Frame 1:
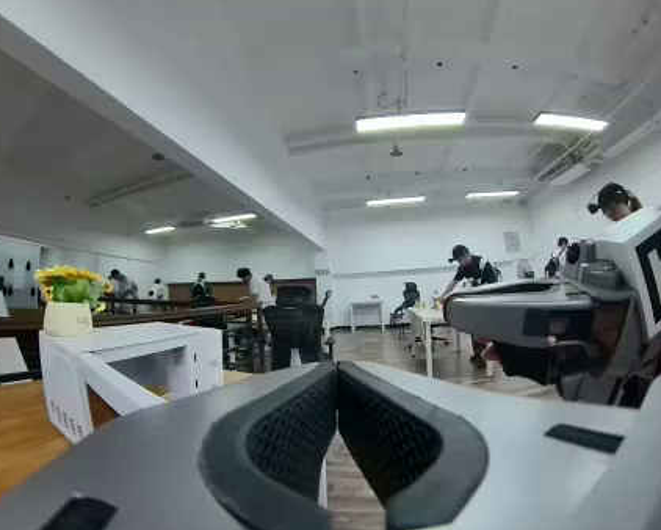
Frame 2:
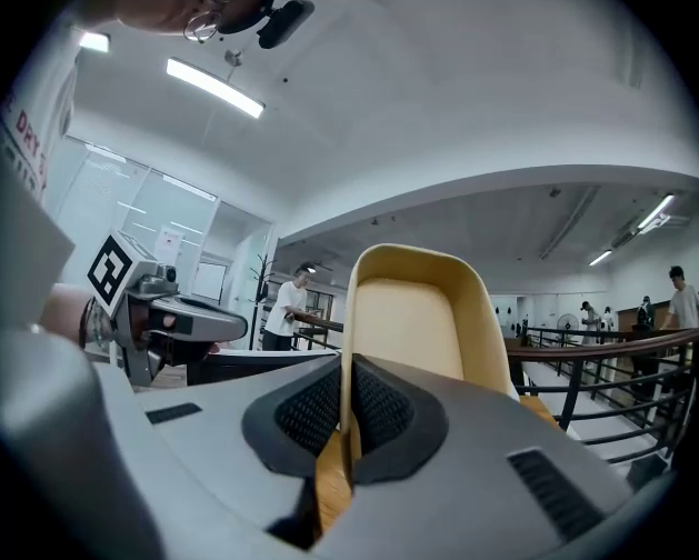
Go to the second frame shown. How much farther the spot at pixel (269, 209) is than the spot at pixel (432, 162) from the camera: 1.44 m.
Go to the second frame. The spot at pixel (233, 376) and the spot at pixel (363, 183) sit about 1.89 m from each other.
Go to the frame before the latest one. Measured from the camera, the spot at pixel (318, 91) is 2.49 m away.
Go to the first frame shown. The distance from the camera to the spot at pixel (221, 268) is 5.47 m.
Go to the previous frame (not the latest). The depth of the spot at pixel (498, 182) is 4.65 m.
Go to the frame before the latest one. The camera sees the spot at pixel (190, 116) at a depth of 1.44 m.
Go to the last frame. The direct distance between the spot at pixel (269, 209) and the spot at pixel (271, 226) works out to 0.30 m.
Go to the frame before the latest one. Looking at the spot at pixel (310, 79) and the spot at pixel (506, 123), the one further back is the spot at pixel (506, 123).
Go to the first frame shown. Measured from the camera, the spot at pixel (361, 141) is 3.22 m away.
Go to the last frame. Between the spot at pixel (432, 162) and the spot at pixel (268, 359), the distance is 1.67 m.
